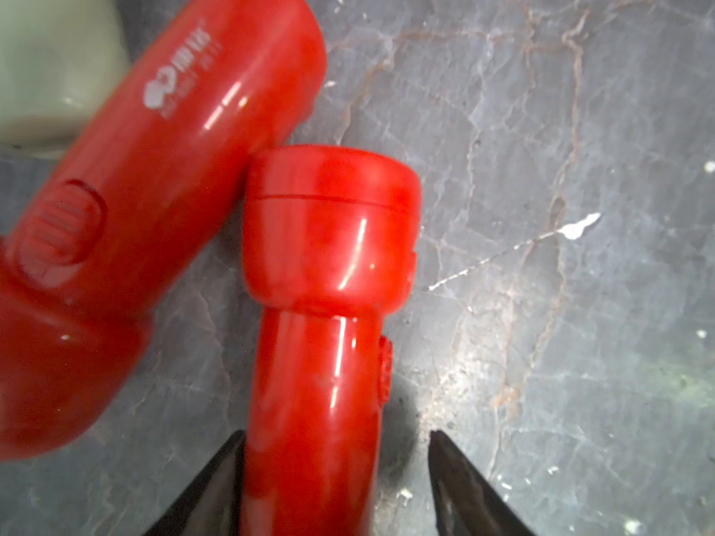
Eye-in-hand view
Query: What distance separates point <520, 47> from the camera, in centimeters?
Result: I'd estimate 11.3 centimeters.
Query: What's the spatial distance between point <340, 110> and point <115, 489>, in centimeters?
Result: I'd say 14.4 centimeters.
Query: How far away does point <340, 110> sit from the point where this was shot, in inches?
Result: About 4.2 inches.
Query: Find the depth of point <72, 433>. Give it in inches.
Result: Point <72, 433> sits about 2.7 inches away.
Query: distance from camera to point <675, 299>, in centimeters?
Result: Looks like 11.7 centimeters.
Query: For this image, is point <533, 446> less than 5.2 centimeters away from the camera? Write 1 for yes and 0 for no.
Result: 0
